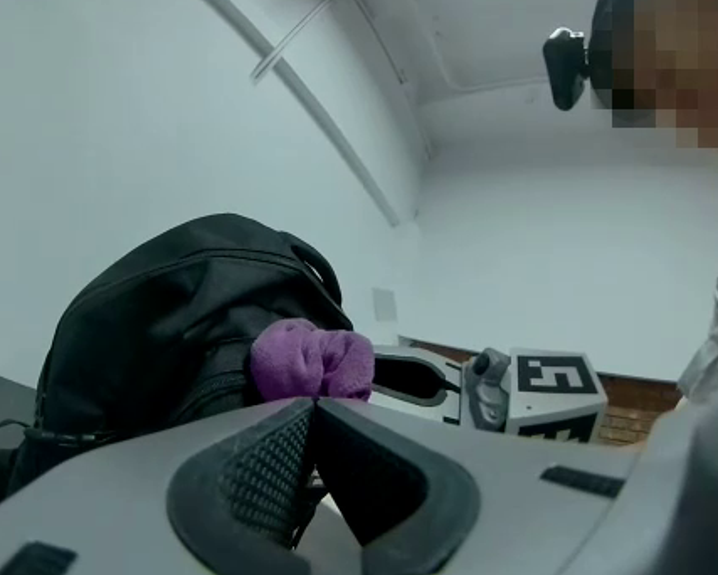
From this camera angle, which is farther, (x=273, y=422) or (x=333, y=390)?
(x=333, y=390)

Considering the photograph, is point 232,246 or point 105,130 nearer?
point 232,246

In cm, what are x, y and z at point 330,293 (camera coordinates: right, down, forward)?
(-3.5, 0.7, 31.1)

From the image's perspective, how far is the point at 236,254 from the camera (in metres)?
0.181

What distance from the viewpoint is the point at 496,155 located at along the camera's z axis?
179.3 centimetres

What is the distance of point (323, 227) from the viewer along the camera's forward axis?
116.5 cm

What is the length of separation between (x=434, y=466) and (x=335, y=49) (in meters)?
1.628

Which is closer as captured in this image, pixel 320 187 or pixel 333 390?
pixel 333 390

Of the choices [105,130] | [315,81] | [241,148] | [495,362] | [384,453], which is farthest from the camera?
[315,81]

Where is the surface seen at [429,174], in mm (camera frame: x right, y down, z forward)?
(613, -941, 2033)

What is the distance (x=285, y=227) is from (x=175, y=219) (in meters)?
0.436

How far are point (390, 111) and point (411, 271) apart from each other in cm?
109.0

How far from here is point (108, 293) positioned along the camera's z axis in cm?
12.7

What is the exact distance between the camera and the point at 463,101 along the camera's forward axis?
1671 millimetres

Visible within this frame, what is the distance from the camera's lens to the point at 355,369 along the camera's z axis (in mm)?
156

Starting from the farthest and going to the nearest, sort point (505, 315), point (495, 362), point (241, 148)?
1. point (505, 315)
2. point (241, 148)
3. point (495, 362)

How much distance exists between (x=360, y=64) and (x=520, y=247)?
4.759 feet

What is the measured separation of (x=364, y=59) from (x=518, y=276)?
5.200ft

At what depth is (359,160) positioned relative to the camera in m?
1.282

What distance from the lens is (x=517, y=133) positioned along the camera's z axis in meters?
1.745

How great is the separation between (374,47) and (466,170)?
1.123m

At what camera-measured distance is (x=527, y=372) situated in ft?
0.542

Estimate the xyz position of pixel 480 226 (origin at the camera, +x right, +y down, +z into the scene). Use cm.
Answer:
(82.4, -40.4, 165.9)
